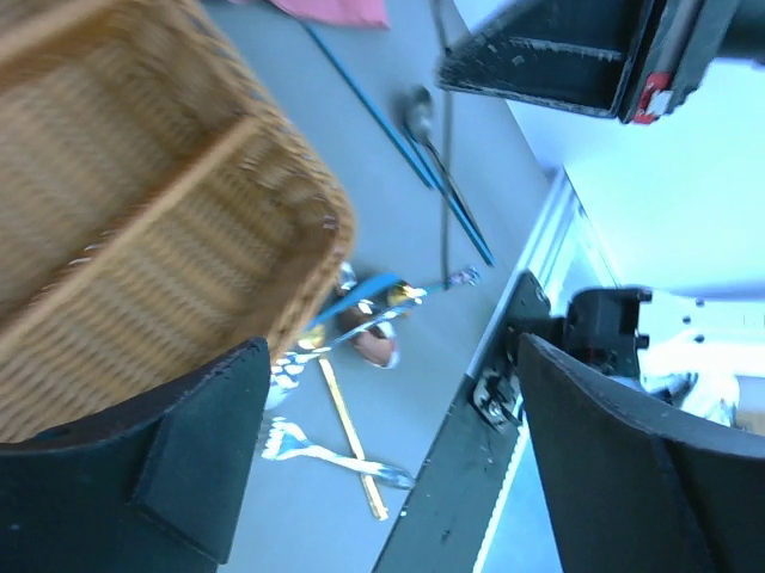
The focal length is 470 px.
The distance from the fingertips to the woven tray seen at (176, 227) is twenty centimetres.
